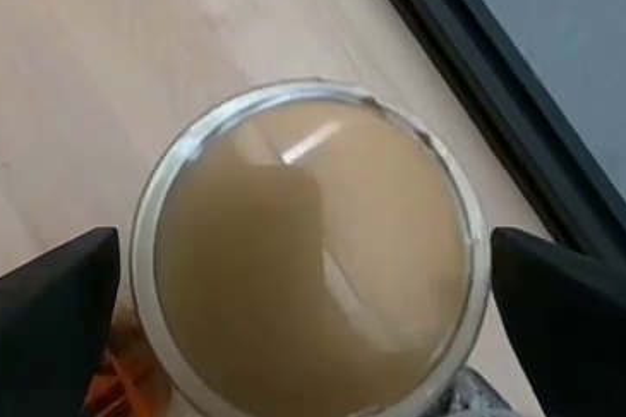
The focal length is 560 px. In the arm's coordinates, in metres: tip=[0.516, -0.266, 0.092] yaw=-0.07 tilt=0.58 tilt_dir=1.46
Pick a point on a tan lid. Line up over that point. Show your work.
Tan lid: at (304, 253)
Going straight down, the gripper lands at: (306, 245)
Gap right in the picture ≈ -0.003 m
Gap up in the picture ≈ -0.002 m
Picture right, in the arm's axes = (cos(yaw), sin(yaw)) = (cos(-0.07), sin(-0.07)) = (0.998, -0.070)
Picture up, in the arm's axes = (-sin(yaw), cos(yaw)) = (0.070, 0.998)
Move = gap right · picture right + gap up · picture up = -0.003 · (0.998, -0.070) + (-0.002) · (0.070, 0.998) = (-0.003, -0.002) m
Goal = tip + move = (0.516, -0.266) + (-0.003, -0.002) = (0.513, -0.268) m
Distance to move = √((-0.003)² + (-0.002)²) = 0.004 m
Lined up before moving (within 0.02 m)? 0.004 < 0.02, so yes
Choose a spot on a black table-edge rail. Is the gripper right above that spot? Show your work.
Black table-edge rail: at (474, 114)
Going straight down, the gripper lands at: (306, 245)
Gap right in the picture ≈ 0.074 m
Gap up in the picture ≈ 0.052 m
Picture right, in the arm's axes = (cos(yaw), sin(yaw)) = (cos(-0.07), sin(-0.07)) = (0.998, -0.070)
Picture up, in the arm's axes = (-sin(yaw), cos(yaw)) = (0.070, 0.998)
Move = gap right · picture right + gap up · picture up = 0.074 · (0.998, -0.070) + 0.052 · (0.070, 0.998) = (0.077, 0.047) m
Goal = tip + move = (0.516, -0.266) + (0.077, 0.047) = (0.593, -0.219) m
Distance to move = √(0.077² + 0.047²) = 0.090 m
Lined up (within 0.02 m)? 0.090 ≥ 0.02, so no
